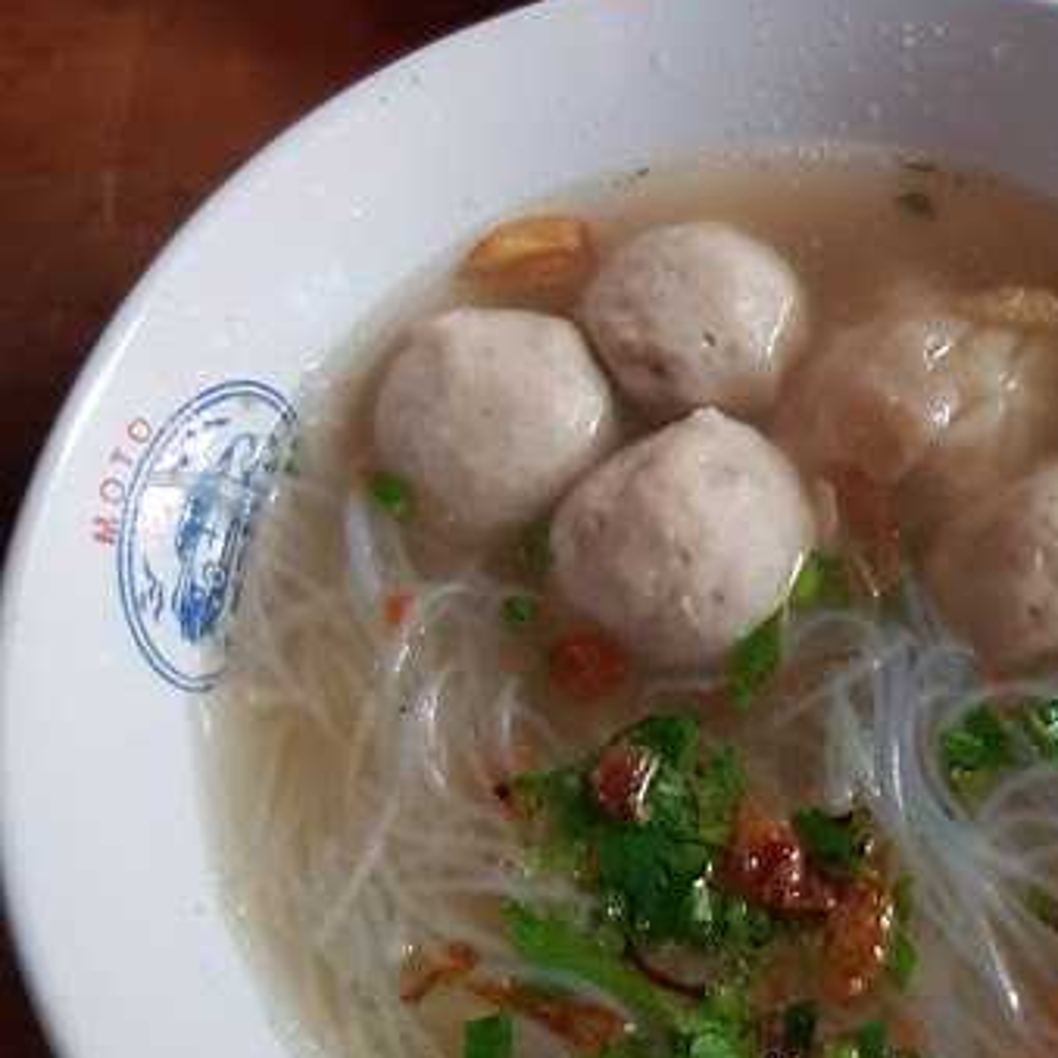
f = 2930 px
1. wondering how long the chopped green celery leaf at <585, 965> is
roughly 0.9 inches
